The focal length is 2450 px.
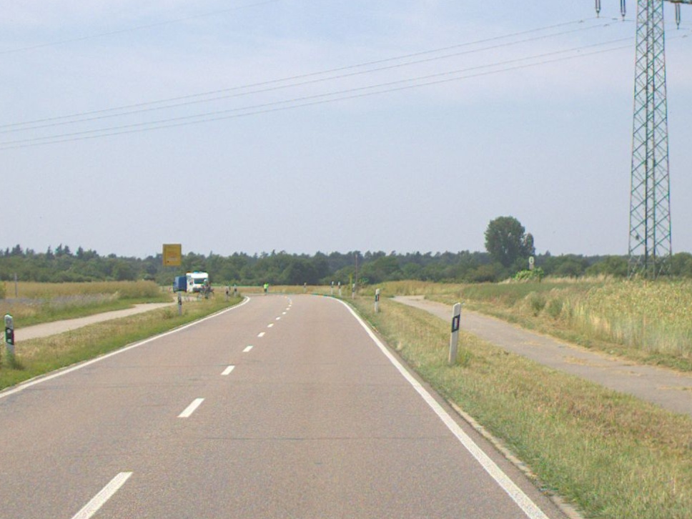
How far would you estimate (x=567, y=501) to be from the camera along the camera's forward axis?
16.8 metres

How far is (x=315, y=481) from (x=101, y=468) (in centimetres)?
188

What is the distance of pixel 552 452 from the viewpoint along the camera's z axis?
21.0 meters

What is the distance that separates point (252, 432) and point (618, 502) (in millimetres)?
8384

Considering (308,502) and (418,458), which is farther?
(418,458)

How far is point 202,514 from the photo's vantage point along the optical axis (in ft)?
51.7

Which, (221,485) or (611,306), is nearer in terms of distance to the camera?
(221,485)

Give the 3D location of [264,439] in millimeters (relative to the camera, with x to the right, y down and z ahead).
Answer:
(-768, 1671, 22888)

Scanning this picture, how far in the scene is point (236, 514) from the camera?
1566cm

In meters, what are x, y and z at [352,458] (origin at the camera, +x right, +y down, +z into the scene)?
(0.05, 1.64, 20.29)

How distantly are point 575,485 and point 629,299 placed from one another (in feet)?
165

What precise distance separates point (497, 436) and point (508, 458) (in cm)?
285

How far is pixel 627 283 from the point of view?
2986 inches

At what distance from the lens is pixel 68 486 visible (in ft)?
57.5

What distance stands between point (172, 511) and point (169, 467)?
3.51 m

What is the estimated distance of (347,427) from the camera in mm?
24723

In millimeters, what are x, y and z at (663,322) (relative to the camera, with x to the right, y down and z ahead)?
(8069, 1580, 62317)

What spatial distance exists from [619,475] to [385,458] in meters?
2.73

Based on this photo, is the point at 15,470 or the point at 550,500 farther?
the point at 15,470

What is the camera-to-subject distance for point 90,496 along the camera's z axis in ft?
55.3

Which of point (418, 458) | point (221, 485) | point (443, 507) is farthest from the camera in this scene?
point (418, 458)

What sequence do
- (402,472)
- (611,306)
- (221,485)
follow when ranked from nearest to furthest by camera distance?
1. (221,485)
2. (402,472)
3. (611,306)

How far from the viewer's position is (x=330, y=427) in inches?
970
